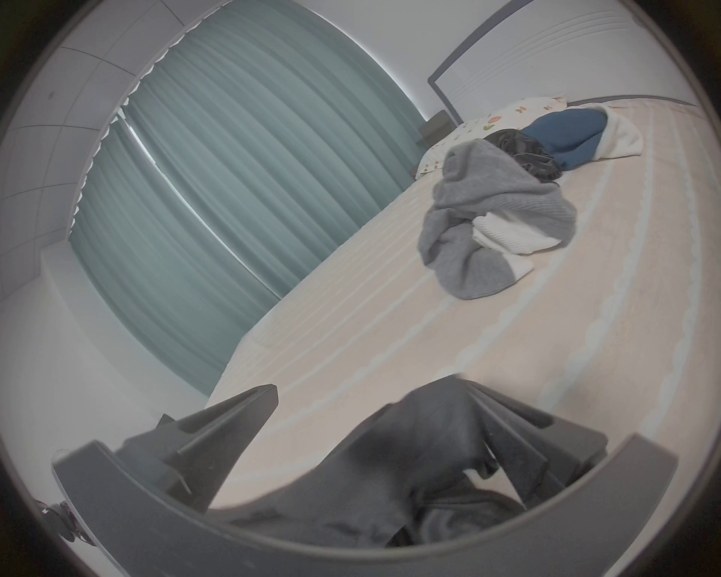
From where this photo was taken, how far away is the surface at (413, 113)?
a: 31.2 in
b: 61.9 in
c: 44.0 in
c
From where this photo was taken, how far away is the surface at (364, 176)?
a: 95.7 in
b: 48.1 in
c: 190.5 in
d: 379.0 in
b
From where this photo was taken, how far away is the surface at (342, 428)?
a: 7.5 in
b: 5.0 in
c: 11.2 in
a
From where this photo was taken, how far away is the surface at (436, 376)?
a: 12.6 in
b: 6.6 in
b
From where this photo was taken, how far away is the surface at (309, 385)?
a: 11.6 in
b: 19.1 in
a
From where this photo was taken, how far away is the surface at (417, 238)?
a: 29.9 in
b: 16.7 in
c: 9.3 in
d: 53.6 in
b
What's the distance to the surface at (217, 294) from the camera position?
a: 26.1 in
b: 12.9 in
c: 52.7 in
c
